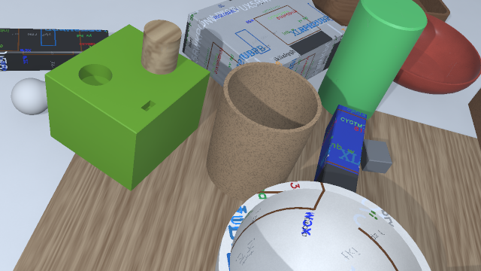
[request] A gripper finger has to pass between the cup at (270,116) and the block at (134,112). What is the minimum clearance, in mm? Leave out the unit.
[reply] 16
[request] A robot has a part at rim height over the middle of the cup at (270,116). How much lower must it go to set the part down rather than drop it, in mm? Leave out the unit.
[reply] 63
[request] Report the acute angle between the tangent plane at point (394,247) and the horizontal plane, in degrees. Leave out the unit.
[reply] 86
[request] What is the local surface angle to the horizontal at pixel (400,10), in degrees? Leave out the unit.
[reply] 0
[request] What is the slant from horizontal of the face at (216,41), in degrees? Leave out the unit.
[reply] 89
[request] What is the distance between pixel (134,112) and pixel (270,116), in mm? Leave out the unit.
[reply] 95
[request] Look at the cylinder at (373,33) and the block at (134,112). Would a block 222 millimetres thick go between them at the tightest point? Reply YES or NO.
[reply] NO
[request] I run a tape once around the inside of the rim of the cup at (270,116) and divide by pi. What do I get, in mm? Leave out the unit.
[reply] 52
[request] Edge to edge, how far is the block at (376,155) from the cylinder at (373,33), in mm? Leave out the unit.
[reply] 27
